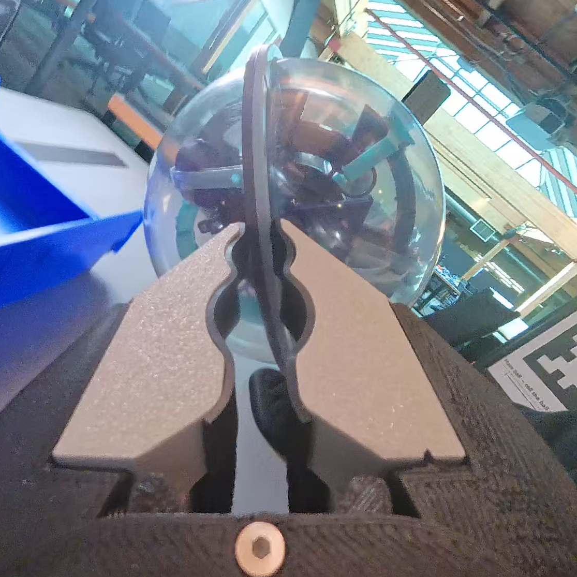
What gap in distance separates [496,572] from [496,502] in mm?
12

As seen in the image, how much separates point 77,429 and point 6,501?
0.042 feet

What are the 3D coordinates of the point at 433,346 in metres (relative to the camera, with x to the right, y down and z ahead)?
(0.029, 0.011, 0.088)

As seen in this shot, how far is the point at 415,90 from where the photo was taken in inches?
117.20

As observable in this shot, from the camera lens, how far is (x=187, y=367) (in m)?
0.080

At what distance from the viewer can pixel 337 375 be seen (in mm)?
80

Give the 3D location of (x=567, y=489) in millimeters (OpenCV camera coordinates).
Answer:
(40, 29, 65)

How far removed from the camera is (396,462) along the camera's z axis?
0.219ft

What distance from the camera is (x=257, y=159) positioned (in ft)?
0.440

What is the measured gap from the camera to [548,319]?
89.5 cm

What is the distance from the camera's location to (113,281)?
1.532 ft

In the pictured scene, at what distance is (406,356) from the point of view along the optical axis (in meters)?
0.085

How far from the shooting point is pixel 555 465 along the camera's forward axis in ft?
0.224

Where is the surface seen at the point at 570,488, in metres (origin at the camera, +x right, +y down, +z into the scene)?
(0.041, 0.029, 0.066)
